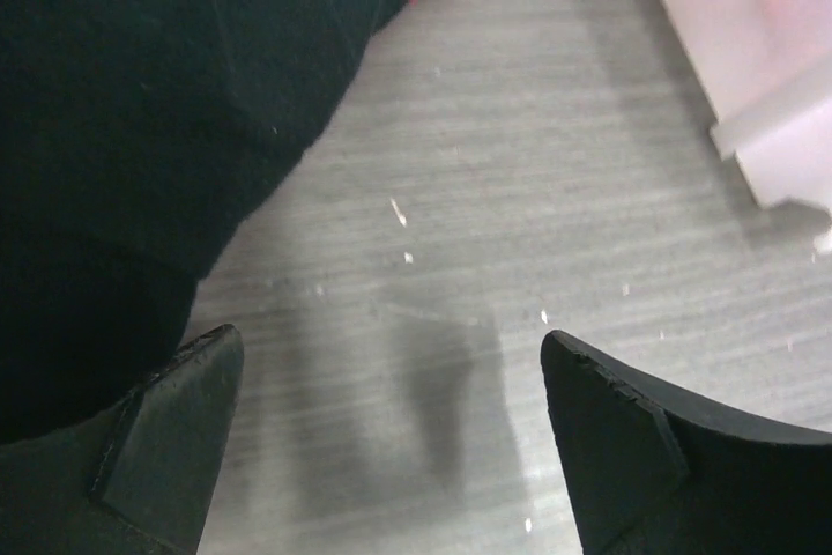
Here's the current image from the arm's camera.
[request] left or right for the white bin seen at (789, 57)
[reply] right
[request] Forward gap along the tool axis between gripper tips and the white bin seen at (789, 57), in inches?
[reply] 3.8 in
